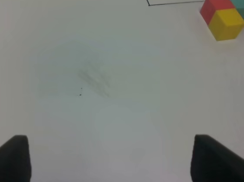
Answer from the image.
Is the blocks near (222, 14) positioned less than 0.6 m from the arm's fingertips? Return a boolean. True
